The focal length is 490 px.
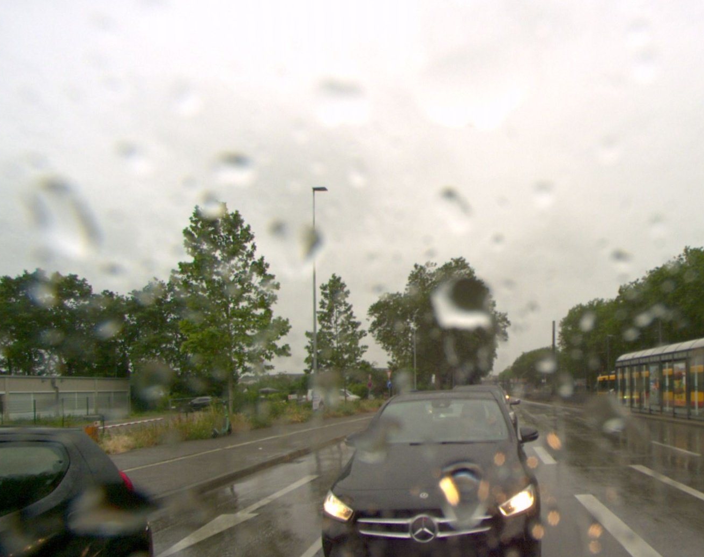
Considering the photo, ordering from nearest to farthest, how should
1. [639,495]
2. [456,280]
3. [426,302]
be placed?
[639,495]
[426,302]
[456,280]

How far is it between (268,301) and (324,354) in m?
11.2

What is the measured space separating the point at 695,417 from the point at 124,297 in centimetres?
6516

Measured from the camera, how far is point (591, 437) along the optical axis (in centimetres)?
1325

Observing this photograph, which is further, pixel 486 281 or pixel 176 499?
pixel 486 281

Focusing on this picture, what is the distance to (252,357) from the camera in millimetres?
19615

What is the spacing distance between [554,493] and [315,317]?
835 inches

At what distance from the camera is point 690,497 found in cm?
548

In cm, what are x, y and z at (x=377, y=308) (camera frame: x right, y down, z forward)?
(349, 366, 6204)

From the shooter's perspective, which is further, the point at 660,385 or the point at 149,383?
the point at 149,383

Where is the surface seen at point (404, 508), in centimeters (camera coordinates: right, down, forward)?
(34, 158, 321)

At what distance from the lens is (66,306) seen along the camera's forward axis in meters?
65.6

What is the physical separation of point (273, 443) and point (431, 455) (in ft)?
38.5

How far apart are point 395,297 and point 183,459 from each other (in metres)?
49.8

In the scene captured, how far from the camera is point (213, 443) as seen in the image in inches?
615

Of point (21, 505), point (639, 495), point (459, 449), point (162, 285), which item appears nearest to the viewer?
point (21, 505)

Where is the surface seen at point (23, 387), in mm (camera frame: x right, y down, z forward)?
(-27443, 10087, 49710)

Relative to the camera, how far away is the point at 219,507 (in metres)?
7.57

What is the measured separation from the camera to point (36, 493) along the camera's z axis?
121 inches

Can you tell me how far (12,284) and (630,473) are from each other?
71.5 metres

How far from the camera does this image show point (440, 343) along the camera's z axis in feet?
196

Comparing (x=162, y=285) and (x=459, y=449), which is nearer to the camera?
(x=459, y=449)

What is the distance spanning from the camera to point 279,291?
70.0ft
